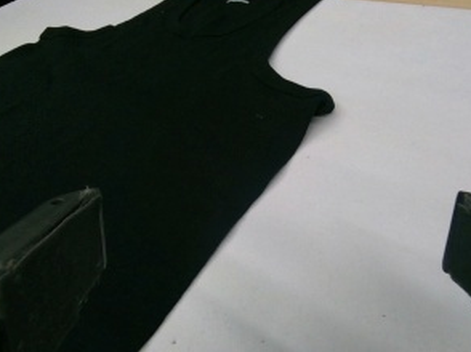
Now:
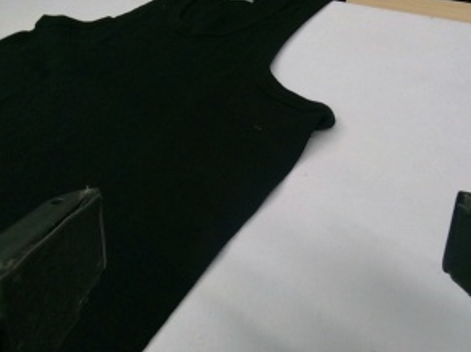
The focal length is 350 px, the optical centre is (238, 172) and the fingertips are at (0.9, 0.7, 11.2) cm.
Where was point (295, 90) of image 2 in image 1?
[294, 80]
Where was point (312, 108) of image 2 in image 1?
[311, 94]
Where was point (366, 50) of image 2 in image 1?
[361, 39]
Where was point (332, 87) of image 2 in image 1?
[330, 75]
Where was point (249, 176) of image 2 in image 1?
[251, 163]
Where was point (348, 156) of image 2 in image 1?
[348, 138]
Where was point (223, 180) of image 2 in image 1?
[226, 168]
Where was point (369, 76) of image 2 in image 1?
[365, 62]
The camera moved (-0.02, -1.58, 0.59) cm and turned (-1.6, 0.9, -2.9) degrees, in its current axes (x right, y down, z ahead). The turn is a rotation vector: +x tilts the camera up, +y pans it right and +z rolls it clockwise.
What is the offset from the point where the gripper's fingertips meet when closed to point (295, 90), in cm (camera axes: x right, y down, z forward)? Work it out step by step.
In image 1: (294, 80)
Lens distortion: small
Without the rotation = (294, 80) rotated by (1.6, -0.9, 2.9) degrees = (294, 73)
Parallax in y = 73 - 90 = -17 px
Pixels from centre = 73 - 172 = -99 px
Depth = (focal length * move down - pixels from centre * move ahead) / parallax = (350 * (-1.58) - (-99) * 0.59) / (-17) = (-553 - (-58.41)) / (-17) = -494.59 / (-17) = 29.1 cm
Right of the camera = (x - centre x) * depth / focal length = (295 - 238) * 29.1 / 350 = 4.7 cm
Down from the camera = (y - centre y) * depth / focal length = (90 - 172) * 29.1 / 350 = -6.8 cm
Offset = (right, down, depth) - fingertips = (4.7, -6.8, 29.1) - (0.9, 0.7, 11.2) = (3.8, -7.5, 17.9) cm
Would closing now pinch that exact spot? no
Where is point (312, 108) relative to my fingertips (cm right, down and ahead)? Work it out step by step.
In image 1: (311, 94)
Lens distortion: small
Without the rotation = (311, 94) rotated by (1.6, -0.9, 2.9) degrees = (310, 88)
Parallax in y = 88 - 108 = -20 px
Pixels from centre = 88 - 172 = -84 px
Depth = (focal length * move down - pixels from centre * move ahead) / parallax = (350 * (-1.58) - (-84) * 0.59) / (-20) = (-553 - (-49.56)) / (-20) = -503.44 / (-20) = 25.2 cm
Right of the camera = (x - centre x) * depth / focal length = (312 - 238) * 25.2 / 350 = 5.3 cm
Down from the camera = (y - centre y) * depth / focal length = (108 - 172) * 25.2 / 350 = -4.6 cm
Offset = (right, down, depth) - fingertips = (5.3, -4.6, 25.2) - (0.9, 0.7, 11.2) = (4.4, -5.3, 14.0) cm
Would closing now pinch that exact spot? no
